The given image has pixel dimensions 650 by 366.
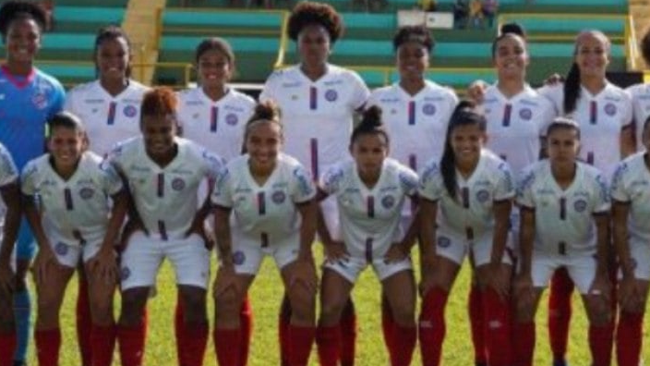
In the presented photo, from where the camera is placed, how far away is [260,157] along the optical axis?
724 centimetres

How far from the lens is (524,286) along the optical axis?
7.31 metres

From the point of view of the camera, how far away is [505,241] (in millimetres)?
7357

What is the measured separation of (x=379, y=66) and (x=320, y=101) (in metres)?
21.9

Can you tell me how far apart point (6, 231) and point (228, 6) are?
82.0ft

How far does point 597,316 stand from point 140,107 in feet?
8.30

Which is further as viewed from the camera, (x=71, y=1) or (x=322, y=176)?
(x=71, y=1)

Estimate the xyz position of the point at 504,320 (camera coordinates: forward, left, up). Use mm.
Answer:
(7288, -894, -684)

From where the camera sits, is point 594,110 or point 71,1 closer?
point 594,110

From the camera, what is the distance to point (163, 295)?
1155 centimetres

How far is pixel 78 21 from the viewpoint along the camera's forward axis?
32212 mm

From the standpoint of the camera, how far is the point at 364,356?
8.65 metres

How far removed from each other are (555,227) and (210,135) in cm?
196

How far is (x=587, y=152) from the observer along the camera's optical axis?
778cm

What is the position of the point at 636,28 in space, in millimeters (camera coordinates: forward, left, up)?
(31227, -6704, 3329)

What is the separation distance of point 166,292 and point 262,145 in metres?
4.72

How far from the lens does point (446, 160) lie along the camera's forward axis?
24.1 feet

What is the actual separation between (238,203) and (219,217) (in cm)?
12

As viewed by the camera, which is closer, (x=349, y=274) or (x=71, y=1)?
(x=349, y=274)

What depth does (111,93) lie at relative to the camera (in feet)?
25.7

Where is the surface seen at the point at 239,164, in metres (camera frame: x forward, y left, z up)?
(7.36, 0.43, 0.09)
